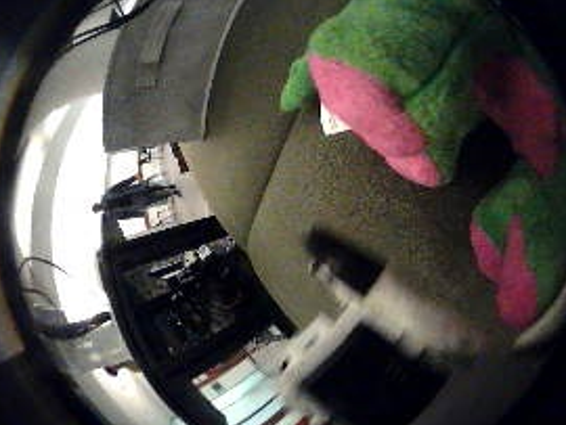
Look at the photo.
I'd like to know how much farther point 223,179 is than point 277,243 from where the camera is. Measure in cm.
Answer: Approx. 5.5 centimeters
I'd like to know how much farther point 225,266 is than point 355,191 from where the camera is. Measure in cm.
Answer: Approx. 51.6 centimeters
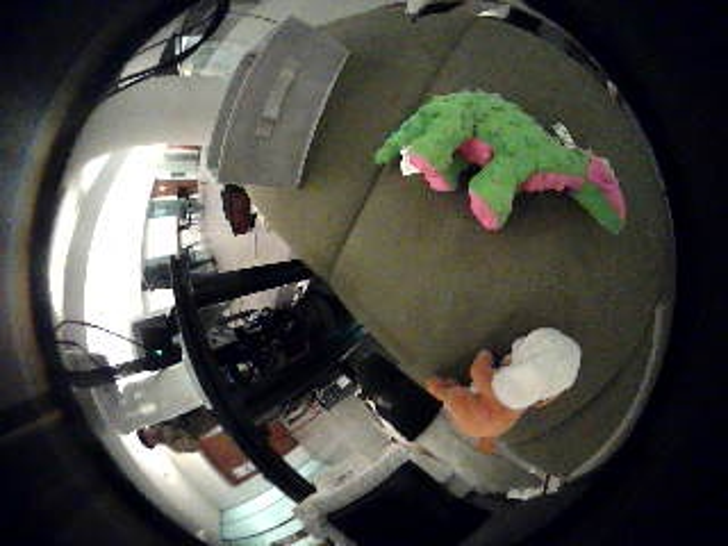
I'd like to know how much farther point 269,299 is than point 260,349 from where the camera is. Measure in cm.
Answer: Approx. 101.3 centimeters
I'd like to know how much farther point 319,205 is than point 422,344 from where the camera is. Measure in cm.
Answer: Approx. 7.3 centimeters
